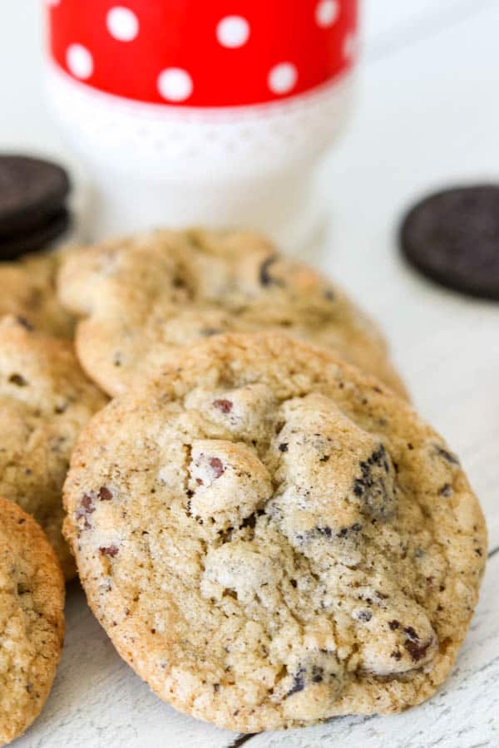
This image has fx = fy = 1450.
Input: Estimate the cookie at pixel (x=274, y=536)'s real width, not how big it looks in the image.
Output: 7.2 cm
